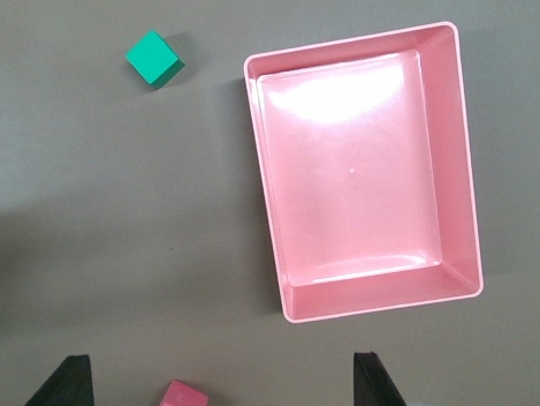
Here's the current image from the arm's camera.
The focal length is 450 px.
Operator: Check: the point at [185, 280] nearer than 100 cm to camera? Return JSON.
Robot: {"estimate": true}
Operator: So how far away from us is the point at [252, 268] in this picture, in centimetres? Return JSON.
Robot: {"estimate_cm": 64.2}
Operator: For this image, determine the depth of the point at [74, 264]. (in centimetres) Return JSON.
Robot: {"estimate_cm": 64.2}
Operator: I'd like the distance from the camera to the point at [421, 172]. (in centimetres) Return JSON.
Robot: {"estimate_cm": 61.7}
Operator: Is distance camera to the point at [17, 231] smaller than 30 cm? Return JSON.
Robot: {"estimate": false}
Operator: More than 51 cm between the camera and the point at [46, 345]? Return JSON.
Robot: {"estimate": true}
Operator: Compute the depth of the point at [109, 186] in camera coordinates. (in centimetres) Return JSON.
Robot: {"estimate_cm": 62.4}
